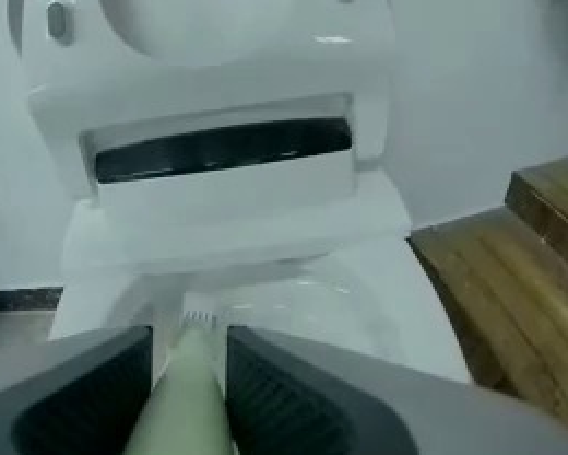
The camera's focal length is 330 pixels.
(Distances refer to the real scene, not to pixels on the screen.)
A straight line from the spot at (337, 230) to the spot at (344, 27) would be twenty-one centimetres long.
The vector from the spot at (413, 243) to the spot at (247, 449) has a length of seventy-nine centimetres.
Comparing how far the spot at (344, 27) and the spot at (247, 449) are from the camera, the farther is the spot at (344, 27).
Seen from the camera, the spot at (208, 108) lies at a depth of thirty-one centimetres.
